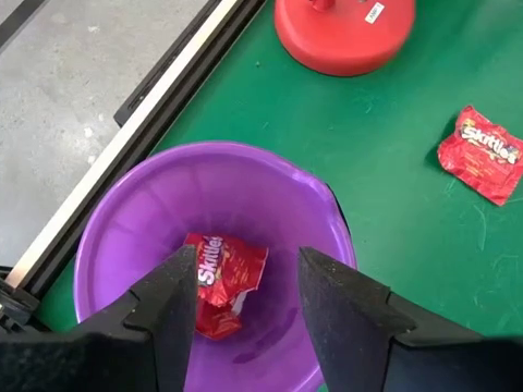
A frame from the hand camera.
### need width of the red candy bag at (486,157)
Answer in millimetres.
77

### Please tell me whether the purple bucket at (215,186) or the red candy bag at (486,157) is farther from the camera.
red candy bag

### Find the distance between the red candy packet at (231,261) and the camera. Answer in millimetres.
299

